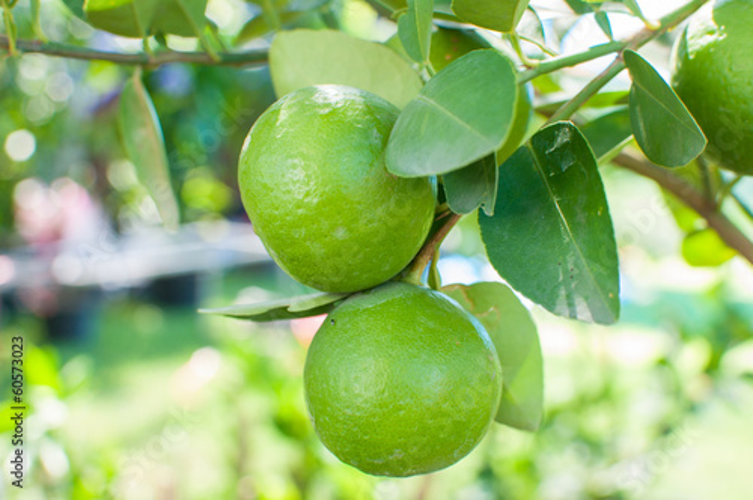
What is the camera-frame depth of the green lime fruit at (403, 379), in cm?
22.8
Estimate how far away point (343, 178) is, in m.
0.223
